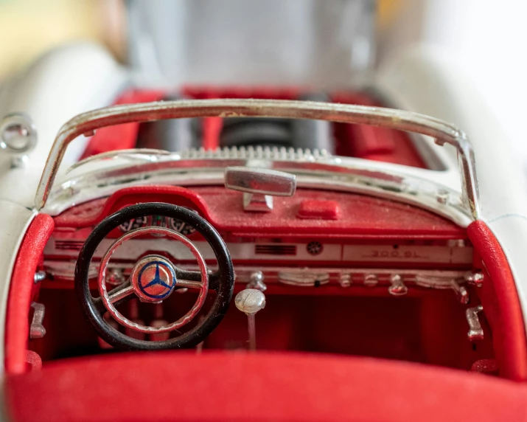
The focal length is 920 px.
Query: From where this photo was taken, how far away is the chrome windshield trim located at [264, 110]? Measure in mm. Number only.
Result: 143
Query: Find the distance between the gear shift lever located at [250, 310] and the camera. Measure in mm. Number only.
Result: 138
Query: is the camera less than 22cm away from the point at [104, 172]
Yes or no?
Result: yes
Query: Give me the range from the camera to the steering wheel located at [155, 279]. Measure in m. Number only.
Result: 0.136
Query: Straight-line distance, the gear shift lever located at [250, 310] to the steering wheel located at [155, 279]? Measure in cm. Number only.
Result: 1.5
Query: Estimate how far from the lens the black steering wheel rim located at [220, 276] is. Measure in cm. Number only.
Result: 13.6
